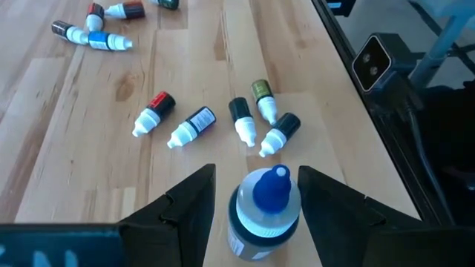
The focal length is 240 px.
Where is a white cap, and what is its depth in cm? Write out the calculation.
Position in the image: (274, 141)
Endpoints: (259, 155), (281, 133)
Size in pixels = √((281 − 259)² + (155 − 133)²) = 31 px
Actual size ≈ 2.7 cm
Depth = focal length × actual size / size in pixels = 240 × 2.7 / 31 = 20.9 cm
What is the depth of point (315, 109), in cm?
24.9
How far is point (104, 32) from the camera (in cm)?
27.7
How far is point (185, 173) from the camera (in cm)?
20.6
